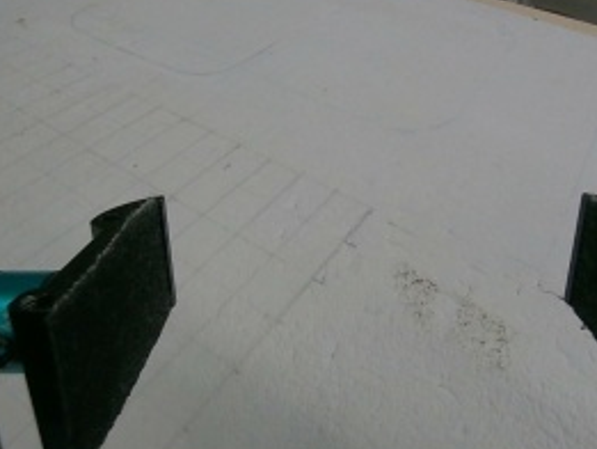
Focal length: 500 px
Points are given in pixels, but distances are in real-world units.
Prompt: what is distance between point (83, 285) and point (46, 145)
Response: Approximately 21.3 cm

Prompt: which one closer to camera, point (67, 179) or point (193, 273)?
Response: Point (193, 273)

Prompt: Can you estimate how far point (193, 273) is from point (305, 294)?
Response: Approximately 4.5 cm

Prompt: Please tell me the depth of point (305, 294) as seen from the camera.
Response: Approximately 19.3 cm

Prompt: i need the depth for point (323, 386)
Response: Approximately 16.7 cm

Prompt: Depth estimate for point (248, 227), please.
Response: Approximately 21.6 cm

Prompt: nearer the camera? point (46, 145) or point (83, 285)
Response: Point (83, 285)

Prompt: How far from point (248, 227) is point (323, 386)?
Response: Approximately 7.7 cm

